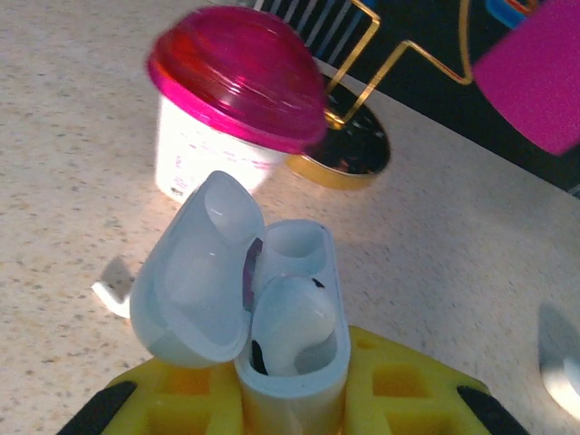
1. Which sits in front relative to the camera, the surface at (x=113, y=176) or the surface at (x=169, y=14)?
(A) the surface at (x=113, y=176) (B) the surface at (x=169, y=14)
(A)
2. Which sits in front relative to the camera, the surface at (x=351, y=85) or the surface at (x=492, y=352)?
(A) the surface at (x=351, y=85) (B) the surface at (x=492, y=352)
(B)
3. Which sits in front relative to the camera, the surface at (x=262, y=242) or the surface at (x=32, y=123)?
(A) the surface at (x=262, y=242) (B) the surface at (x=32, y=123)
(A)
